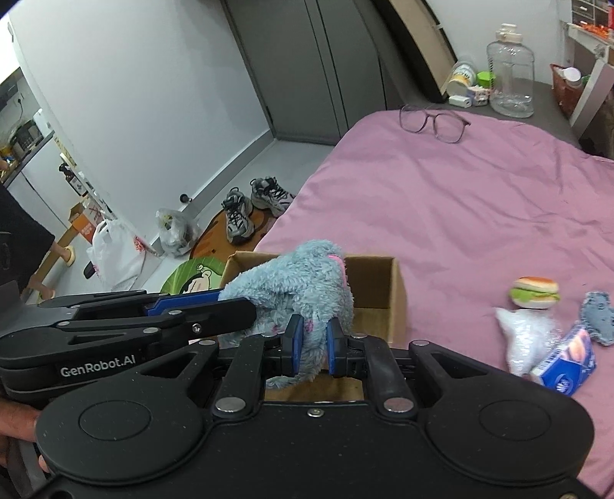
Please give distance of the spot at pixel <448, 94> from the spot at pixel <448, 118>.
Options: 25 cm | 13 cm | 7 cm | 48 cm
25 cm
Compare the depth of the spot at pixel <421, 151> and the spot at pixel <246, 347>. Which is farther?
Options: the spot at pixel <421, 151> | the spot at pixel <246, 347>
the spot at pixel <421, 151>
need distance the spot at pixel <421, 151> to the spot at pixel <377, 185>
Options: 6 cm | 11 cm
11 cm
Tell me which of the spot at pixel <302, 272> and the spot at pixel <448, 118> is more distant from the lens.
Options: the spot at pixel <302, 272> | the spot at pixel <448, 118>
the spot at pixel <448, 118>
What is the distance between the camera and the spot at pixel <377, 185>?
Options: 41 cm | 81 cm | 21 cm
41 cm
